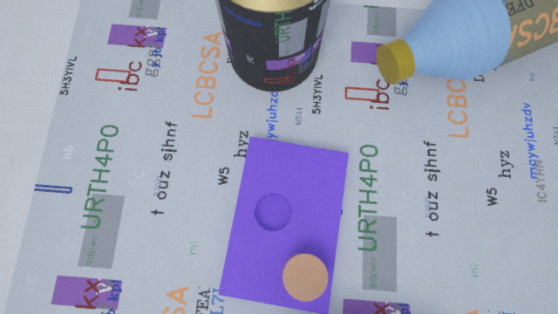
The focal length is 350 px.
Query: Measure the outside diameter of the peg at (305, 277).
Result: 0.029 m
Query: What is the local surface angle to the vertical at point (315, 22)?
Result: 0°
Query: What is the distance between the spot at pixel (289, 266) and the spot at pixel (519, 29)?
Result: 0.220 m
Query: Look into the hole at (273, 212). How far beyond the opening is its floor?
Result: 0.006 m
